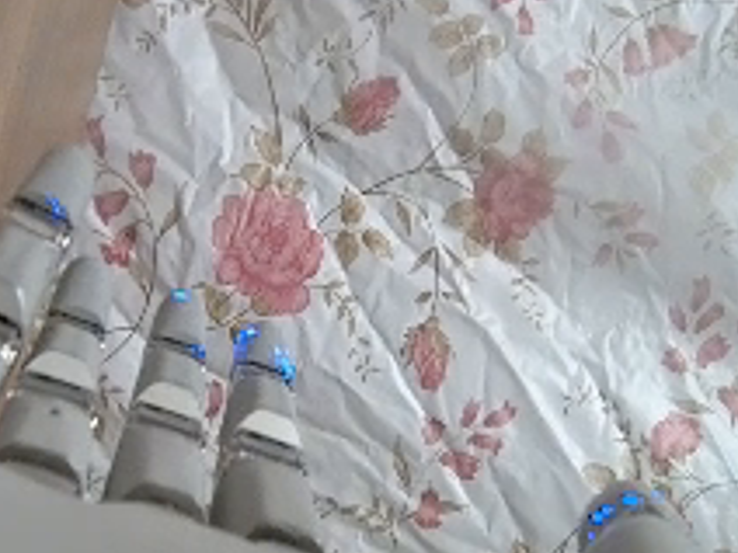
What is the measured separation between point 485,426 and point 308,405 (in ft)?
0.40

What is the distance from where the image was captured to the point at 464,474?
1.780 ft

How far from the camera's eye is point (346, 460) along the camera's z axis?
1.734 feet

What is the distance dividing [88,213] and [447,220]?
0.821 ft

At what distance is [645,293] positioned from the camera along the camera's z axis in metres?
0.59

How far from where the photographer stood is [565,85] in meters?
0.57

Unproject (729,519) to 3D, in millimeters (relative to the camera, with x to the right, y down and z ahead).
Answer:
(246, 160, 581)

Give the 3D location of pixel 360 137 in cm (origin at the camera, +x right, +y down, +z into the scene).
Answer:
(-1.0, -8.9, 55.6)

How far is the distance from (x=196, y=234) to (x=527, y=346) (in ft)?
0.79

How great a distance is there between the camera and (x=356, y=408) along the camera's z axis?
53.1cm

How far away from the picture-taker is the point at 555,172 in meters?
0.57

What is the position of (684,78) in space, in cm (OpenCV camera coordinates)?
(21.7, -12.8, 60.1)

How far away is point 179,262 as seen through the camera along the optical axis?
51.6 centimetres

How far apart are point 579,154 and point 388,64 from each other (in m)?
0.14

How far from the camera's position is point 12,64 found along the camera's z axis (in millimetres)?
330

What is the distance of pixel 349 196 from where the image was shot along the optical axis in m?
0.56

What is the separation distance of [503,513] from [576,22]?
0.32 m

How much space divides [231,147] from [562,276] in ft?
0.82
